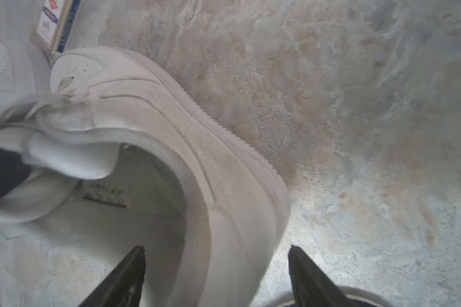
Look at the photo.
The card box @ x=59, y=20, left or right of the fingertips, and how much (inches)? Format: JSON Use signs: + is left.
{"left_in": 8.7}

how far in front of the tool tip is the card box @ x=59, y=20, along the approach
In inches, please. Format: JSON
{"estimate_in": 10.0}

